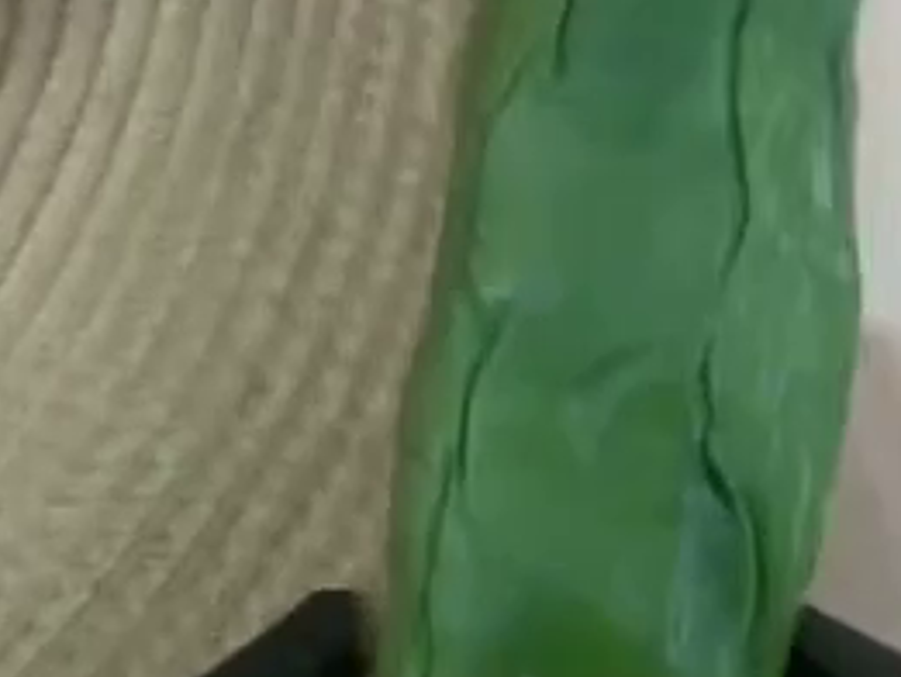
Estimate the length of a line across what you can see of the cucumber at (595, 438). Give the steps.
True size: about 3.2 cm
Opposite edges: (404, 404), (832, 481)
Size in the image = sqrt((832 - 404)^2 + (481 - 404)^2) = 435 px
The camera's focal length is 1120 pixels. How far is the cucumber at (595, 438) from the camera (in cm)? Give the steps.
Distance = focal length * true size / size in the image = 1120 * 3.2 / 435 = 8.2 cm
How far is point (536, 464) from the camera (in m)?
0.079
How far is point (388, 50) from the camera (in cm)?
12.5
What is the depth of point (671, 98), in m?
0.083
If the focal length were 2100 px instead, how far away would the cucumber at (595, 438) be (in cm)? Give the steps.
Distance = focal length * true size / size in the image = 2100 * 3.2 / 435 = 15.4 cm
